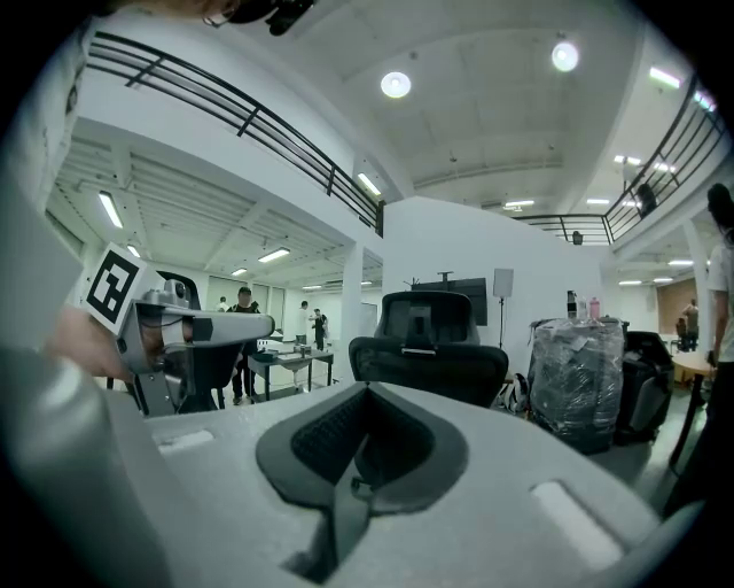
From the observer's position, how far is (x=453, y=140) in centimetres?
367.2

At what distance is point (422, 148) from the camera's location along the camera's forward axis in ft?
13.69

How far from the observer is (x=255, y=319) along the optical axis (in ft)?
0.47

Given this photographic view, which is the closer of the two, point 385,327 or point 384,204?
point 385,327

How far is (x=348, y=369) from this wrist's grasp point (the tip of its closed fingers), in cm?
267.8

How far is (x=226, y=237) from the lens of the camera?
263.0 cm

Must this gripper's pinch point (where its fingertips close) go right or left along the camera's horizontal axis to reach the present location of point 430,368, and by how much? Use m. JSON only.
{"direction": "right", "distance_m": 0.179}

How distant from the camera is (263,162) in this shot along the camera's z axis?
1377 mm

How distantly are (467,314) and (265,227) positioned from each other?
3141 millimetres

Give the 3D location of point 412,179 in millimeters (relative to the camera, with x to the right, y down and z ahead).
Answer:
(1549, -4097, 5499)

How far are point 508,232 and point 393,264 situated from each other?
206.6cm

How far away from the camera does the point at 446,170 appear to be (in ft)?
15.72

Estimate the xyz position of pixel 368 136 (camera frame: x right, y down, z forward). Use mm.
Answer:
(-16, -3706, 3251)

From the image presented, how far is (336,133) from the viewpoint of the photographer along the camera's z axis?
272.0 centimetres

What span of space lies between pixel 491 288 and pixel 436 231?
136.6cm

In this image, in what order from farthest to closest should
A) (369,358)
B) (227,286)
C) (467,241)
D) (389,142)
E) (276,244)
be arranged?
(227,286)
(389,142)
(276,244)
(467,241)
(369,358)

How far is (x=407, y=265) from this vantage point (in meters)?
3.08

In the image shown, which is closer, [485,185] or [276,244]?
[276,244]

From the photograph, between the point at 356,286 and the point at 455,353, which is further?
the point at 356,286

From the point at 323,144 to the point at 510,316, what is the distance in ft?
13.16

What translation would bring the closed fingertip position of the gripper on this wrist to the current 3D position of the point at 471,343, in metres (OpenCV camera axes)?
(0.286, 0.085, 0.314)

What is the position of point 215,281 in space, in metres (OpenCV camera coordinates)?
(-5.068, -0.371, 4.566)

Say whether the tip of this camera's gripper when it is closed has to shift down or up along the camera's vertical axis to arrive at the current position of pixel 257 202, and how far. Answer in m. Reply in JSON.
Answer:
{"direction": "up", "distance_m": 1.209}

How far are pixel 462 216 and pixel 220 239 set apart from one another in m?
4.58

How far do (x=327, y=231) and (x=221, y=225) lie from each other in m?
1.89

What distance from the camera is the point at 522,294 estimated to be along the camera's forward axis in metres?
1.92

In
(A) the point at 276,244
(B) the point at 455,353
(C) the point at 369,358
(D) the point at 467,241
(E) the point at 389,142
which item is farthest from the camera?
(E) the point at 389,142
